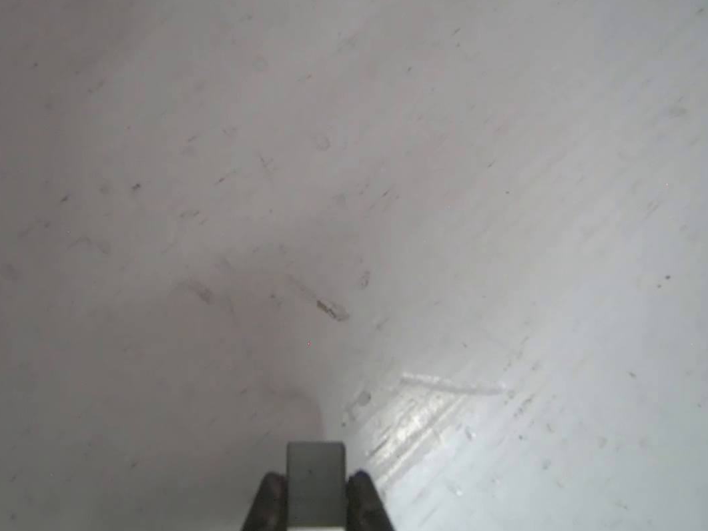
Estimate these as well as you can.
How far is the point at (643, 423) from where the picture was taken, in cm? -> 12.7 cm
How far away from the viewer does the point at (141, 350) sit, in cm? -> 10.2 cm
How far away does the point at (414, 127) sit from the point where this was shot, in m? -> 0.110 m
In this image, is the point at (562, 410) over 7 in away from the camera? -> no
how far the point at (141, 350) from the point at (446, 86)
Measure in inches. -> 3.7 in
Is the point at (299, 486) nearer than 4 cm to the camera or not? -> no
